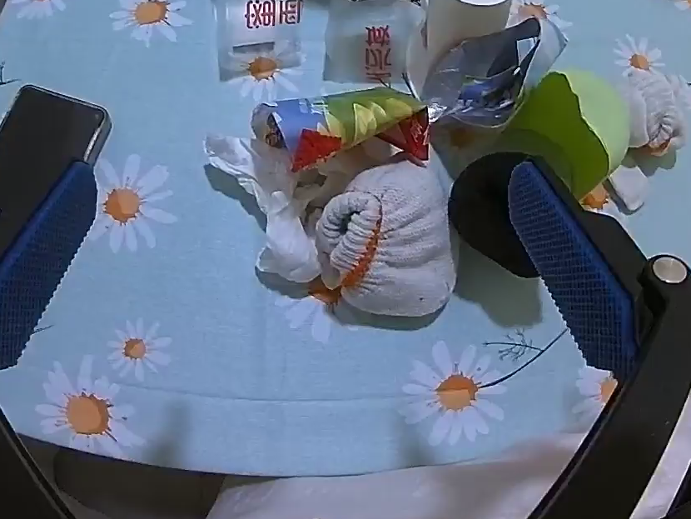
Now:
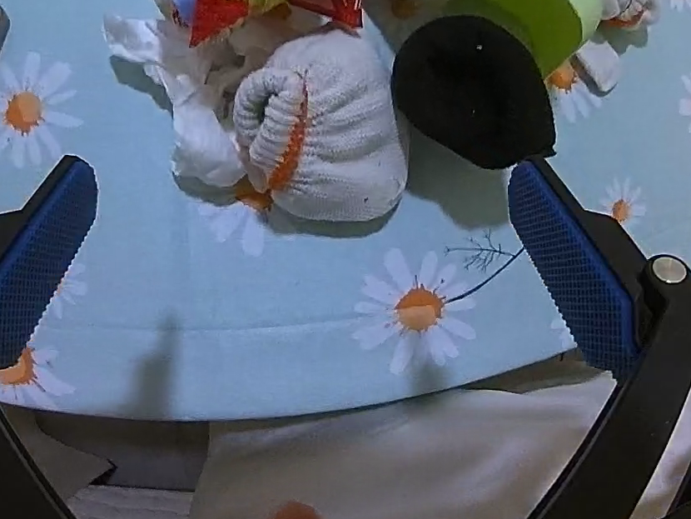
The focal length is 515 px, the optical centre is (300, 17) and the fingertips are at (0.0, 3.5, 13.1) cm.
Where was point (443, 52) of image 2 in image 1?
[492, 181]
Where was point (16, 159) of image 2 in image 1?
[113, 245]
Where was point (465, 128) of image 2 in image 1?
[507, 244]
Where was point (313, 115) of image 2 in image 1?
[385, 230]
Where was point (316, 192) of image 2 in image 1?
[381, 291]
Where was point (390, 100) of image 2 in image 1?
[446, 219]
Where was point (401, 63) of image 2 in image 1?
[458, 189]
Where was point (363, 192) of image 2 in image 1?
[419, 292]
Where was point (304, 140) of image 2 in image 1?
[376, 250]
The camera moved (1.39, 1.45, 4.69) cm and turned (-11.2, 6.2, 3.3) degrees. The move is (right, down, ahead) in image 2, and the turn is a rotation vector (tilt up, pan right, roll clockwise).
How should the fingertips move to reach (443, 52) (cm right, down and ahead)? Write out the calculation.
Same point in image 1: (492, 181)
Lens distortion: too large to triangulate
Depth by eye ≈ 19.9 cm
Right of the camera ≈ 5.7 cm
Down from the camera ≈ 1.4 cm
Offset = (right, down, depth) - fingertips = (5.7, 1.4, 19.9) - (0.0, 3.5, 13.1) = (5.7, -2.1, 6.8) cm
Between the fingers? no
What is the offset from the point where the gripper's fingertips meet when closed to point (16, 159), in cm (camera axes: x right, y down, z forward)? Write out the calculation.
Same point in image 1: (113, 245)
Lens distortion: too large to triangulate
Depth by eye ≈ 23.1 cm
Right of the camera ≈ -14.8 cm
Down from the camera ≈ 7.4 cm
Offset = (right, down, depth) - fingertips = (-14.8, 7.4, 23.1) - (0.0, 3.5, 13.1) = (-14.8, 3.9, 10.0) cm
Between the fingers? no
